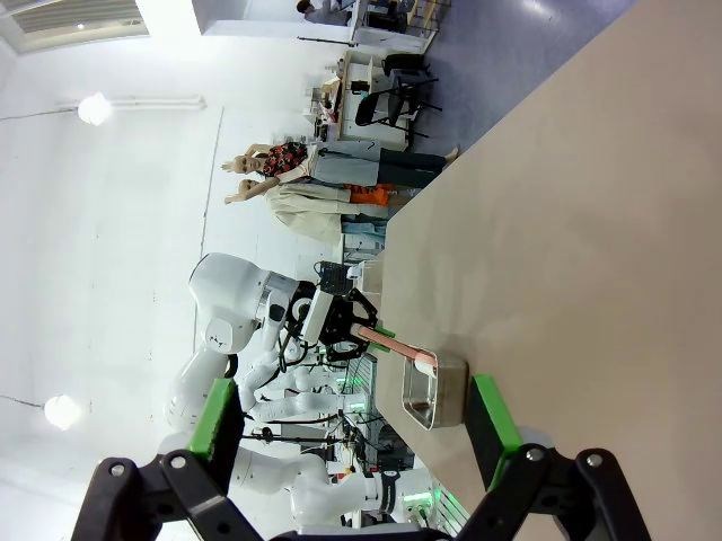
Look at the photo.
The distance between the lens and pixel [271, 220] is 410 cm.
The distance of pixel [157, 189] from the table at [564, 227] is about 432 cm.
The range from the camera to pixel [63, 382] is 341 cm.
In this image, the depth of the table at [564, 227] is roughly 41 cm.
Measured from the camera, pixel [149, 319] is 372 cm away.
